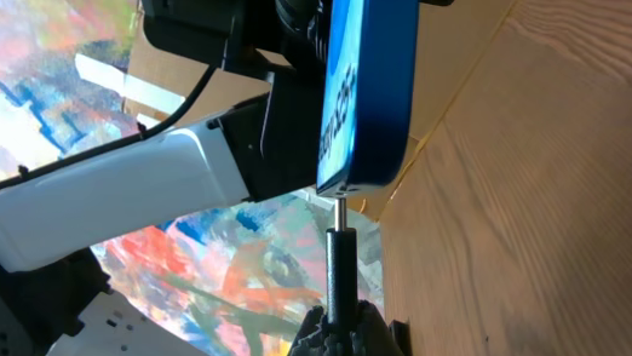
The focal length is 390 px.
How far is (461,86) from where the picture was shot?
2.386 feet

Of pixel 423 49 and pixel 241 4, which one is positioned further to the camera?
pixel 423 49

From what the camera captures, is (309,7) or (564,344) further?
(564,344)

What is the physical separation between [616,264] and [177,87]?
2.482ft

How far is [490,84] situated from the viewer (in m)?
0.611

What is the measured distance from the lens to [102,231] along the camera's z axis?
0.855 ft

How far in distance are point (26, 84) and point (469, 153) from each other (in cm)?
94.0

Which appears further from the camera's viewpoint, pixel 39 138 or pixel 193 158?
pixel 39 138

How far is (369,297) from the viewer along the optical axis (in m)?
1.023

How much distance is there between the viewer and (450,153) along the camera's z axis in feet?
2.128

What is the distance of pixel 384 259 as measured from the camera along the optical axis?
2.474 ft

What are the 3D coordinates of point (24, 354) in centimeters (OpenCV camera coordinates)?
(-20.2, 12.3, 27.5)

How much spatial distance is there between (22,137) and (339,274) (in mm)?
1120

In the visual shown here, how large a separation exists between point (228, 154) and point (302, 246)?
30.66 inches

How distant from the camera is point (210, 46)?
0.224m

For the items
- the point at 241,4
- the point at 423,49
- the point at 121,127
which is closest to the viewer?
the point at 241,4

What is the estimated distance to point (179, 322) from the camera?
45.12 inches

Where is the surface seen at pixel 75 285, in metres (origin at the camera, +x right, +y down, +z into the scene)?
(-0.193, 0.086, 0.318)

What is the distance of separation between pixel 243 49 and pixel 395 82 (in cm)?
19.1

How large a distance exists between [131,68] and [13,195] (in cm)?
61.8

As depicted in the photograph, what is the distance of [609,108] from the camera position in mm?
343

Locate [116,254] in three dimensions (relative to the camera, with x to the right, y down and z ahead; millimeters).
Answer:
(-530, 206, 1058)

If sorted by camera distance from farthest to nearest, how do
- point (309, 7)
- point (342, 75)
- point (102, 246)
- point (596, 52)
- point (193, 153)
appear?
point (102, 246), point (596, 52), point (193, 153), point (309, 7), point (342, 75)
